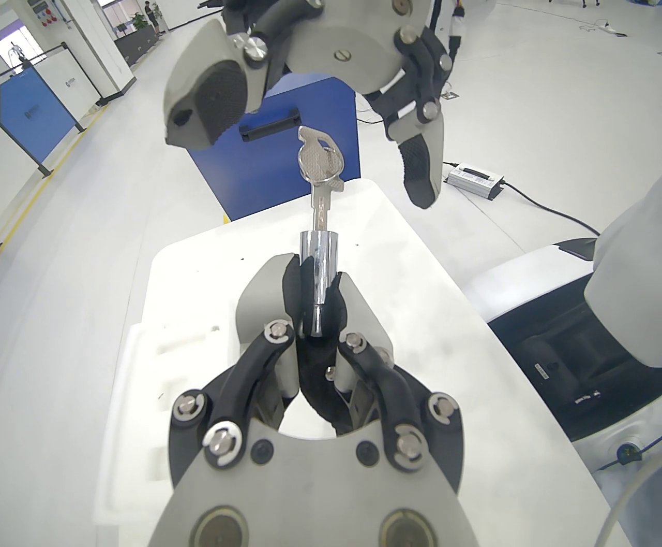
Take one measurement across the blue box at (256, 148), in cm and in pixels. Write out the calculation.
Actual span ≈ 40.1 cm
Opposite edges: (198, 169), (355, 115)
Span in pixels = √((355 - 198)² + (169 - 115)²) = 166 px
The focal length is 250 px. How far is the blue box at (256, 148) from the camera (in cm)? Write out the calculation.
Depth = focal length · actual span / span in pixels = 250 · 40.1 / 166 = 60.4 cm
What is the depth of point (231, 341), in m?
0.408
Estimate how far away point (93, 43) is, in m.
3.664
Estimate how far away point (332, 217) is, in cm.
57.7
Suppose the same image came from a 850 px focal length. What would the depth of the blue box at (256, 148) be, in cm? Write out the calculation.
Depth = focal length · actual span / span in pixels = 850 · 40.1 / 166 = 205.3 cm
